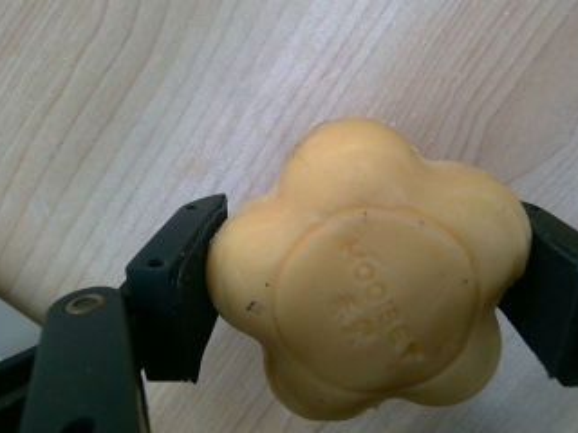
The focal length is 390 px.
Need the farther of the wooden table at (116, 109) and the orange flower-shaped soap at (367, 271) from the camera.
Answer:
the wooden table
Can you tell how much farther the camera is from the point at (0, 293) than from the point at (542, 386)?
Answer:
The point at (0, 293) is farther by 2.4 cm.
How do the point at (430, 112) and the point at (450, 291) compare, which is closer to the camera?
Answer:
The point at (450, 291) is nearer the lens.
